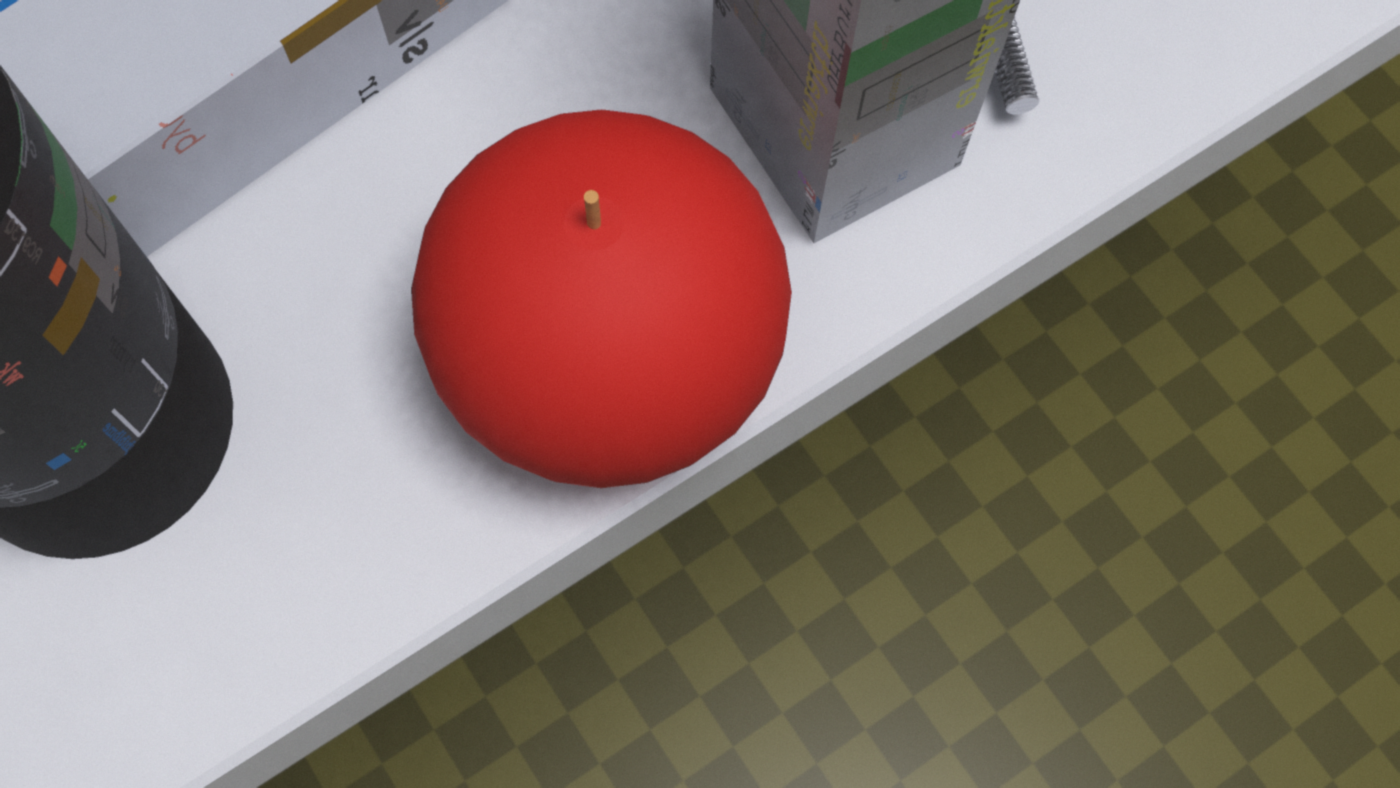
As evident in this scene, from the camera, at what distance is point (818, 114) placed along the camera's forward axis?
0.305 metres

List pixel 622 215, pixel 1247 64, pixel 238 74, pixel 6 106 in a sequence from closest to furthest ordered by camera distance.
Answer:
pixel 6 106 → pixel 622 215 → pixel 238 74 → pixel 1247 64

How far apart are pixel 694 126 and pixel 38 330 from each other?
0.538 feet

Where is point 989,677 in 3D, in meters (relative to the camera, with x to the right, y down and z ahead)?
(0.173, 0.170, 0.926)

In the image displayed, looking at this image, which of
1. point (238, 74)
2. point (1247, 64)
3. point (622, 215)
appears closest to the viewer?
point (622, 215)

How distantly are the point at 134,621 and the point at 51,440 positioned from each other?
2.55 inches

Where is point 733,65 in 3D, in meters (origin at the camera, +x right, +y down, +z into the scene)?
(0.007, -0.072, 0.337)

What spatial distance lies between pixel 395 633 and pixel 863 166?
0.450 ft

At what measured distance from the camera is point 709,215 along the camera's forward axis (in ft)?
0.921

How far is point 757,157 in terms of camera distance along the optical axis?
355 millimetres

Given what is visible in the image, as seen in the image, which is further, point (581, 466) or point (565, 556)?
point (565, 556)

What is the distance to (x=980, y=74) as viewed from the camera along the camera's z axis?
31.5 centimetres

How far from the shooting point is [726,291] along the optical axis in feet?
0.916

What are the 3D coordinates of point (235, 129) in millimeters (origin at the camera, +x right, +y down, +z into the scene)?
(-100, -57, 332)

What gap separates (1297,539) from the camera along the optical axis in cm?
95.8

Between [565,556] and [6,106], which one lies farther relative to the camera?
[565,556]

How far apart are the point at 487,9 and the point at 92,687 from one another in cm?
17.5

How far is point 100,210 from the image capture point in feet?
0.859

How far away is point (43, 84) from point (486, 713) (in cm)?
64.9

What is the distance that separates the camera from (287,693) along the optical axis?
12.34 inches

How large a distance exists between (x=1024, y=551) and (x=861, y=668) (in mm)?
126

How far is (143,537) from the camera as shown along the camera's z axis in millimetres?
321
